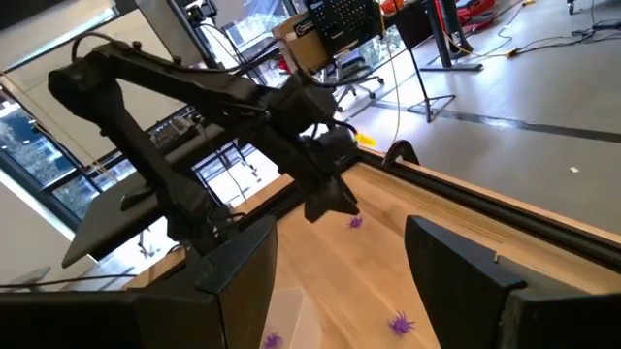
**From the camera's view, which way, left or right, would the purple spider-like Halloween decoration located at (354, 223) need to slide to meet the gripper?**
Left.

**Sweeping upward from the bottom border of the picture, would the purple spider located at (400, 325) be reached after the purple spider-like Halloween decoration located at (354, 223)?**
No.

